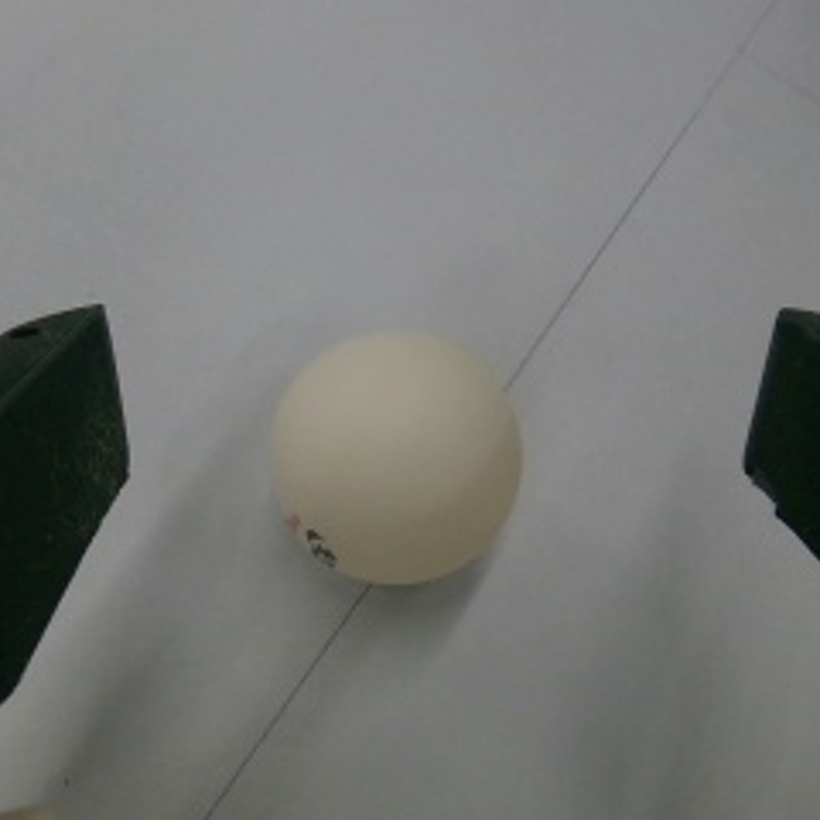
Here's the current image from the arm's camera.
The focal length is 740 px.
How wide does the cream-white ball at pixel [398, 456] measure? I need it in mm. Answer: 36 millimetres
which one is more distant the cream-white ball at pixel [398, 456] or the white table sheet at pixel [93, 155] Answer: the white table sheet
